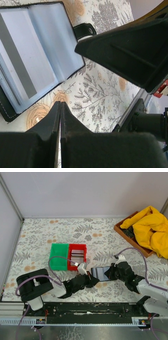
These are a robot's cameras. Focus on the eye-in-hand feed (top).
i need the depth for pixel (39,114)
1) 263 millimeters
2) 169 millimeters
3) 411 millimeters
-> 2)
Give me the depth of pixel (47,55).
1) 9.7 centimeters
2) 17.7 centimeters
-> 2)
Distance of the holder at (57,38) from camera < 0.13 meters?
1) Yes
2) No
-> 2)
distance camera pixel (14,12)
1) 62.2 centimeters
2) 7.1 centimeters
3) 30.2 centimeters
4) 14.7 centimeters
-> 4)
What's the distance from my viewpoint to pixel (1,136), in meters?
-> 0.030 meters
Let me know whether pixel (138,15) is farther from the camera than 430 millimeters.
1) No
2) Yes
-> 2)
